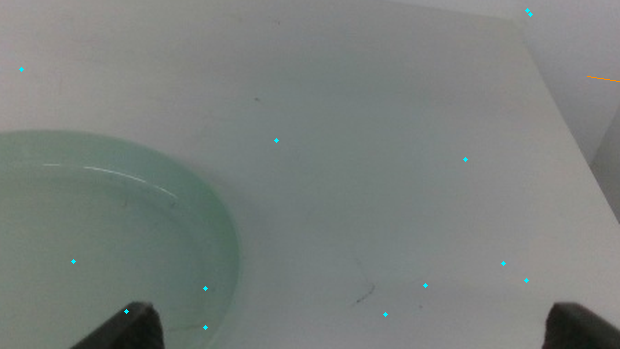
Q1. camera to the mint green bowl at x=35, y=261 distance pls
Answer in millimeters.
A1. Depth: 287 mm.

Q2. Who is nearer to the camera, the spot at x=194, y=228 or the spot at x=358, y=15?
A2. That would be the spot at x=194, y=228.

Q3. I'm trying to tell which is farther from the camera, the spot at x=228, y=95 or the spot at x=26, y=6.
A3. It would be the spot at x=26, y=6.

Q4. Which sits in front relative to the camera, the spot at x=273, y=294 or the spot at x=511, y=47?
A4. I'd say the spot at x=273, y=294.

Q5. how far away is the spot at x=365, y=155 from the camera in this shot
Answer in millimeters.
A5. About 401 mm.

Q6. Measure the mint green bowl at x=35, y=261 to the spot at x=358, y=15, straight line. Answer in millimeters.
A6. ~394 mm

